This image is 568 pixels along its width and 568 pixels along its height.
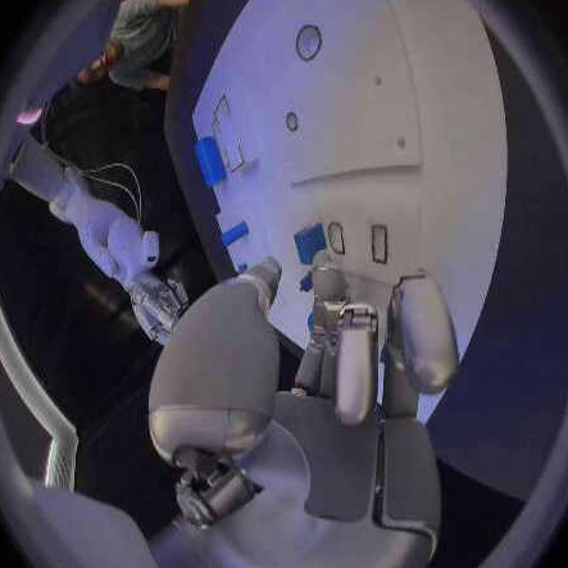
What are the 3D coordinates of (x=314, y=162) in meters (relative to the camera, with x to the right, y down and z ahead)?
(0.023, -0.074, 0.119)

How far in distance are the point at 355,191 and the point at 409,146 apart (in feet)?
0.15

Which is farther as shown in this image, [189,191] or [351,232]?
[189,191]

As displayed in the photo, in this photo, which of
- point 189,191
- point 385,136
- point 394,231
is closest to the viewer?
point 385,136

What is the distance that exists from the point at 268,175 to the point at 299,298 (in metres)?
0.14

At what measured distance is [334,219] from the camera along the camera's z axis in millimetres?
133

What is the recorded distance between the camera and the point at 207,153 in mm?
206

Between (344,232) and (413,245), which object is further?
(344,232)

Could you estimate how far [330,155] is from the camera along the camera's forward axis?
0.352 ft

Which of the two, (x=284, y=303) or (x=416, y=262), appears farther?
(x=284, y=303)

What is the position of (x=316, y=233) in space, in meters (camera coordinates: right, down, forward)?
(0.027, -0.034, 0.142)

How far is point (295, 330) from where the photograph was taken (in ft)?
1.01

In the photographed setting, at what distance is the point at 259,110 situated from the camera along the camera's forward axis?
134 millimetres

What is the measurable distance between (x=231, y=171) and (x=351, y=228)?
0.15m

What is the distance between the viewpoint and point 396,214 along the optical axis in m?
0.09

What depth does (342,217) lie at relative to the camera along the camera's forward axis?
0.412 ft

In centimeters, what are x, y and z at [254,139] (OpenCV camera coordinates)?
(-3.1, -12.2, 15.8)

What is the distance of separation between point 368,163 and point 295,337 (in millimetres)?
280

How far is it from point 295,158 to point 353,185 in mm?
52

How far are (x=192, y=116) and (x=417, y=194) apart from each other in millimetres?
343

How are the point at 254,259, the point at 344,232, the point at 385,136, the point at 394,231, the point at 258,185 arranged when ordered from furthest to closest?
1. the point at 254,259
2. the point at 258,185
3. the point at 344,232
4. the point at 394,231
5. the point at 385,136

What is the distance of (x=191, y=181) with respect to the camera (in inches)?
14.67

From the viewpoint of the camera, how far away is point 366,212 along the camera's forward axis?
0.357ft
